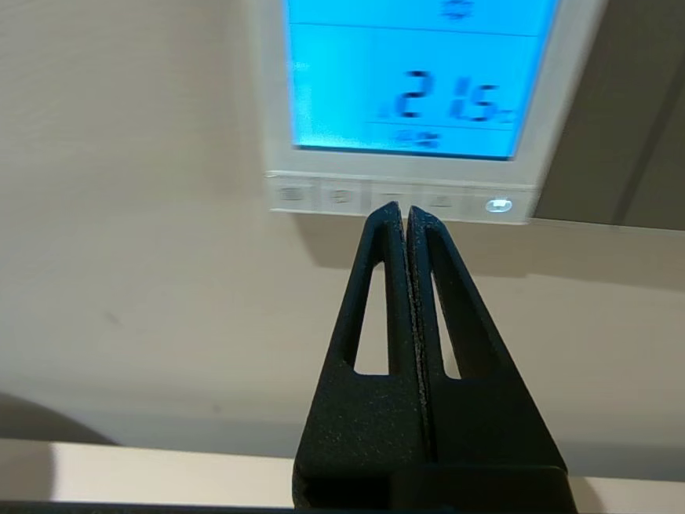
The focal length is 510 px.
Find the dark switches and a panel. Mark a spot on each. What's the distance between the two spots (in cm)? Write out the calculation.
Dark switches: at (442, 202), depth ≈ 16.5 cm
Panel: at (409, 67), depth ≈ 13.5 cm
Gap in the image plane ≈ 3.6 cm
Depth gap = 16.5 − 13.5 = 3.0 cm
Total distance = √(gap in the image plane² + depth gap²) = √(3.6² + 3.0²) = 4.7 cm
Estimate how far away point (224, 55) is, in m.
0.153
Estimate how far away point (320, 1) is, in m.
0.124
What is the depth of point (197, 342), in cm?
26.1
